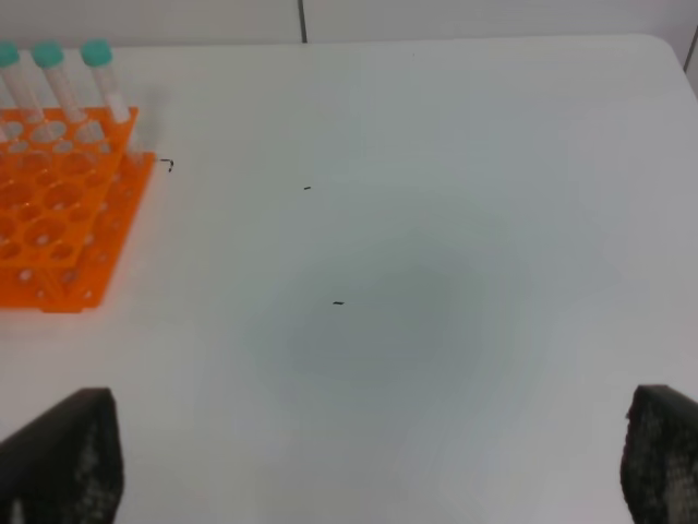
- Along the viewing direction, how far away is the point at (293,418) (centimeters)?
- About 41.2 cm.
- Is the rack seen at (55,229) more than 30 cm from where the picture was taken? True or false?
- True.
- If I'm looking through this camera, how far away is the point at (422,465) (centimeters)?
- About 38.9 cm.
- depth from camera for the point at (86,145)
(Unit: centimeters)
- About 51.8 cm.
